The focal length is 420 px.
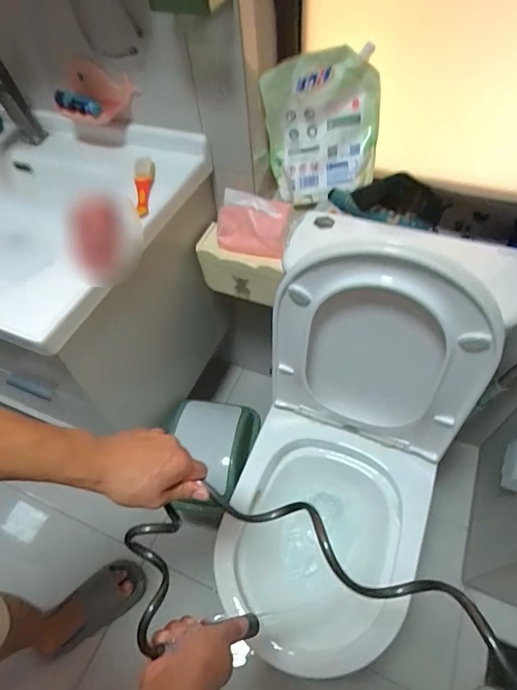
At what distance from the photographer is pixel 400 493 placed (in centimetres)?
88.2

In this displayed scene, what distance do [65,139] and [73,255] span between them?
14.38 inches

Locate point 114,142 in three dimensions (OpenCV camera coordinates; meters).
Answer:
(-0.302, -0.424, 0.871)

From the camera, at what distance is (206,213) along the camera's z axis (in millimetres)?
905

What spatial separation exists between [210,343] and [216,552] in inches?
21.19

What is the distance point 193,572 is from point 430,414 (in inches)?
30.37

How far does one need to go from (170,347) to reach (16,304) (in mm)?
592

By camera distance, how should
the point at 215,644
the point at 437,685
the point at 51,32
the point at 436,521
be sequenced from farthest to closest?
the point at 436,521, the point at 437,685, the point at 51,32, the point at 215,644

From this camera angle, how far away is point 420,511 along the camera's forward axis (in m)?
0.858

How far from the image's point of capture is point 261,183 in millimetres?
1003

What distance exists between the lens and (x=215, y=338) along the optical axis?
117.8cm

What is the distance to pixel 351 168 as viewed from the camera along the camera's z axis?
894mm

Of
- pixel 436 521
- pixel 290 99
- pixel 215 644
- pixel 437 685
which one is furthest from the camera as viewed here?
pixel 436 521

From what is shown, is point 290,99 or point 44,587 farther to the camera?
point 44,587

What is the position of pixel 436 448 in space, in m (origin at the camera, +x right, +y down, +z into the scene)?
(0.354, 0.205, 0.825)

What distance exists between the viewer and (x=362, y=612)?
2.545 feet

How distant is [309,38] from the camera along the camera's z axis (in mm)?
1010

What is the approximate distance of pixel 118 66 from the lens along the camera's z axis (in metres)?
0.748

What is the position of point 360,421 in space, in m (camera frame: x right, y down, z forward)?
(0.204, 0.152, 0.829)

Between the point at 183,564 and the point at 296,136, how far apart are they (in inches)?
43.42

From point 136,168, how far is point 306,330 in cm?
44.7

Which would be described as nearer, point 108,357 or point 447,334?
point 447,334

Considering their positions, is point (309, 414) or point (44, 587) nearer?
point (309, 414)
